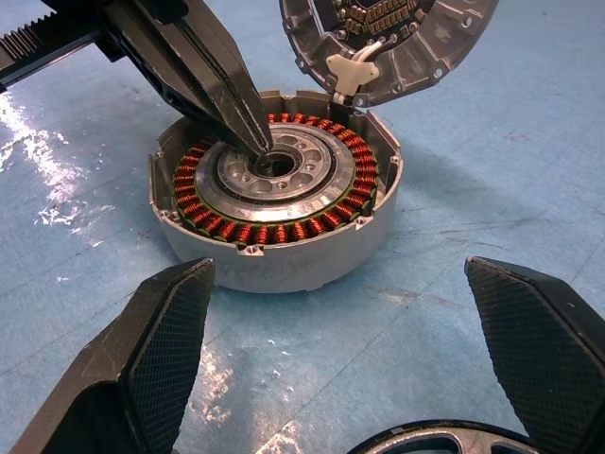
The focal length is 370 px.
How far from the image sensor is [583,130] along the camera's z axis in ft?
0.644

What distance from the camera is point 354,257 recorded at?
0.124m

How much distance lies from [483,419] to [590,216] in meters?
0.106

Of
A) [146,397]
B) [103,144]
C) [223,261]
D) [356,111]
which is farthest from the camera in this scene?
[103,144]

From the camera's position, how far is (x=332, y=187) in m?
0.136

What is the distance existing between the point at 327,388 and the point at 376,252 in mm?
57

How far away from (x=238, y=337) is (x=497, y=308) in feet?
0.269

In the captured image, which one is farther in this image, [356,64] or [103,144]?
[103,144]

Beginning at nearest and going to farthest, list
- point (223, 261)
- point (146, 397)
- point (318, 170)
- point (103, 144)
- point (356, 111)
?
point (146, 397), point (223, 261), point (318, 170), point (356, 111), point (103, 144)

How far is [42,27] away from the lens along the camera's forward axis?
0.426 feet

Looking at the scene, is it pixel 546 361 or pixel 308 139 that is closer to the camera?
pixel 546 361

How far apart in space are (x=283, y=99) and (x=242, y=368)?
0.117 metres

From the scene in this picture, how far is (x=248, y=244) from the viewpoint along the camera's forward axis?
0.401ft

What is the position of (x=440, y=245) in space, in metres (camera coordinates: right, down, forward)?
(0.058, 0.007, 0.152)

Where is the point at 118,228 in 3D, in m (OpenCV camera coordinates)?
(-0.079, 0.001, 0.164)

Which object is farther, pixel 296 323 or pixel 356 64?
pixel 356 64

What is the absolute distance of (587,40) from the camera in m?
0.265

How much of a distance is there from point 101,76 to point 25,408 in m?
0.221

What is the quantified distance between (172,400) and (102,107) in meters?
0.215

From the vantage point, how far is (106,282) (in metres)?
0.146

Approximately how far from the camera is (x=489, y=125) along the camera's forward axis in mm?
204

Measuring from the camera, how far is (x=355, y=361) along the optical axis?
0.400 feet

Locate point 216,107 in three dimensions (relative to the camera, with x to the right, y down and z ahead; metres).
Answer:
(-0.029, -0.042, 0.131)
